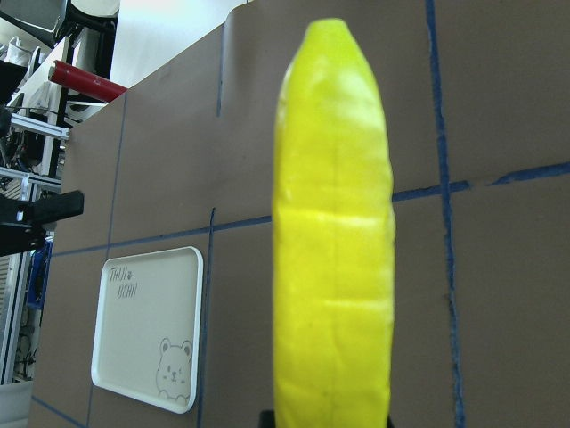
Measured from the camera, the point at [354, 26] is 55.3 centimeters away.
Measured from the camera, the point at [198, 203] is 73.6 centimeters away.
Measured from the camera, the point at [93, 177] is 110.5 centimeters away.
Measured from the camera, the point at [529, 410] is 34.1 centimeters away.
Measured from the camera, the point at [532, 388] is 34.2 centimeters away.
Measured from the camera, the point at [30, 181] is 175.5 centimeters away.
